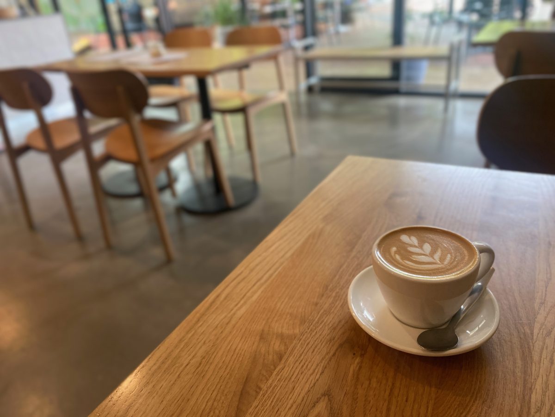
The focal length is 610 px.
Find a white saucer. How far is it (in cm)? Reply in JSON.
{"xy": [406, 334], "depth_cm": 60.9}
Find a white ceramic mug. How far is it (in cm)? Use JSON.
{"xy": [428, 291], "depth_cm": 58.3}
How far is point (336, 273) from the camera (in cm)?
67.9
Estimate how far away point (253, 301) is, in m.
0.656
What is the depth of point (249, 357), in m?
0.607
